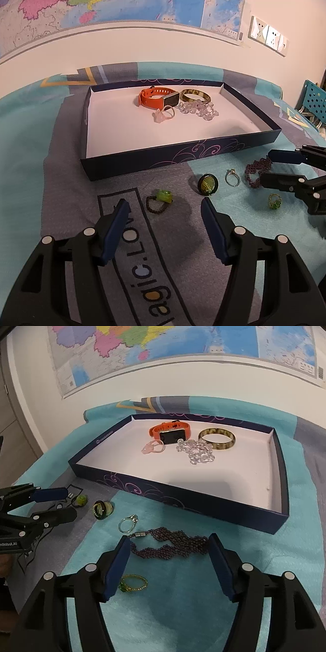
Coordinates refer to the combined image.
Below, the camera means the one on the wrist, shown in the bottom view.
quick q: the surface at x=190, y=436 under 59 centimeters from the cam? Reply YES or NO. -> YES.
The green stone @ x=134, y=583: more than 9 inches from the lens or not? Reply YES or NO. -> NO.
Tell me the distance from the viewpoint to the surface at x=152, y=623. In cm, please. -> 8.3 centimeters.
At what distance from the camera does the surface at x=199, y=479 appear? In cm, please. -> 17.9 centimeters.
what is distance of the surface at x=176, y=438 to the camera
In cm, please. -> 23.7 centimeters.
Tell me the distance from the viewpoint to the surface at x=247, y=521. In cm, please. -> 11.9 centimeters.
